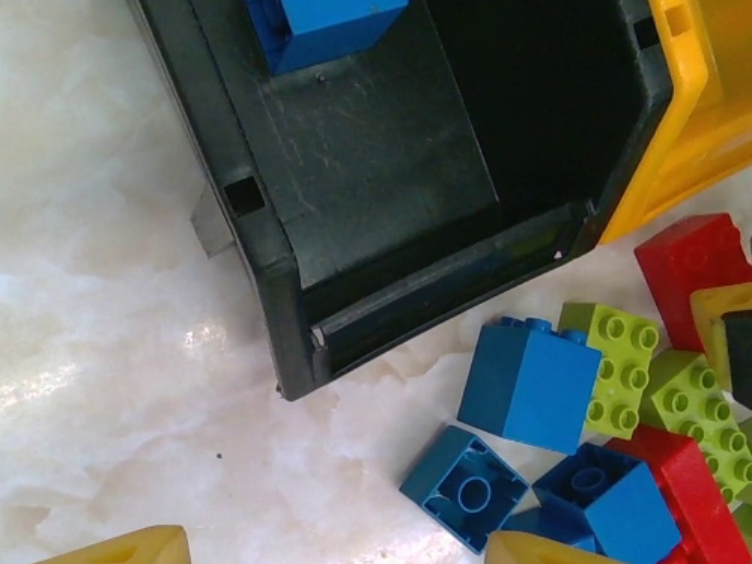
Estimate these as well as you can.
[request] If your eyes travel down the frame, which of the blue brick at x=460, y=482 or the lime green brick at x=624, y=337 is the final one they meet?
[reply] the blue brick
[request] The gripper is over the lime green brick at x=624, y=337 and must go to the blue brick at x=460, y=482. Which way across the image should it move, left or right?
[reply] left
[request] To tow the lime green brick at x=624, y=337 closer to the centre of the photo, which side of it should the rope be tied to, right or left?
[reply] left
